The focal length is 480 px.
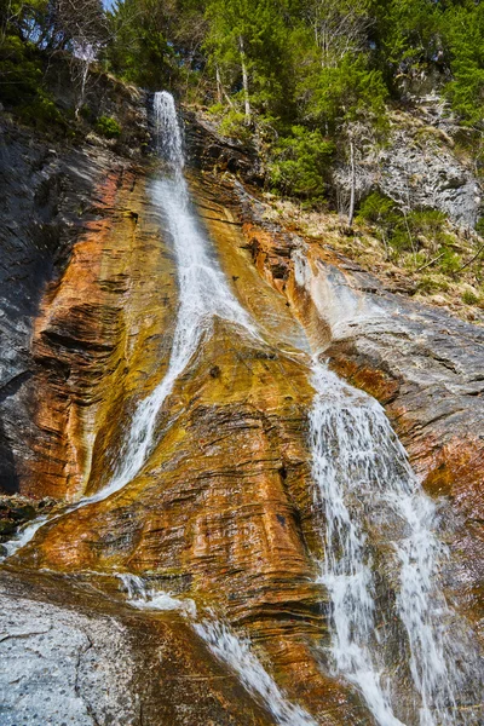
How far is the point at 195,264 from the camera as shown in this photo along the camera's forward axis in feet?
51.6

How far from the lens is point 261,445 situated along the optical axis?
26.1 ft

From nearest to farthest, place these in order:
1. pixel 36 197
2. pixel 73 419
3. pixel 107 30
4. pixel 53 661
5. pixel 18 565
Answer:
pixel 53 661 < pixel 18 565 < pixel 73 419 < pixel 36 197 < pixel 107 30

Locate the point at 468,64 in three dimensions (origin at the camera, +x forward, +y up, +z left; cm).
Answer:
(3091, 1921, -1461)

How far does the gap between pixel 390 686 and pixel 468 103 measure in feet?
108

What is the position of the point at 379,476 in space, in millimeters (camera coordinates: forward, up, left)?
(8164, -1924, -2336)

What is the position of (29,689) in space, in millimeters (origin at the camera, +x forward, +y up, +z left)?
(3445, -2341, 1524)

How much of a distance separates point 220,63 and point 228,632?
3098 centimetres

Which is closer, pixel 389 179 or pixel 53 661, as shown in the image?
pixel 53 661

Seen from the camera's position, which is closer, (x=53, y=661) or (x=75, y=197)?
(x=53, y=661)

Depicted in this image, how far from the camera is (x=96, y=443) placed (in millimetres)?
10570

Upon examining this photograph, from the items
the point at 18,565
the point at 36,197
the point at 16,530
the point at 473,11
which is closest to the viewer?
the point at 18,565

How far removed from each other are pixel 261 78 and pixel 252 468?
25.8 meters

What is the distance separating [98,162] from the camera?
61.1ft

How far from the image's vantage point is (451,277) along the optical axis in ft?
69.8

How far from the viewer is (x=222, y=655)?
203 inches

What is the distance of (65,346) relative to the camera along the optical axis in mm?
12250

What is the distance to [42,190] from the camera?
1510 cm

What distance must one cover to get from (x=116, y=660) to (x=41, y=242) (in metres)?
12.8

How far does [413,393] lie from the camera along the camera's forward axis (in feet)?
30.7

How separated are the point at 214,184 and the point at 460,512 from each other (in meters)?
18.5

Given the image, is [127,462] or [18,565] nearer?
[18,565]

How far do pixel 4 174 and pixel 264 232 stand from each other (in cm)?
901
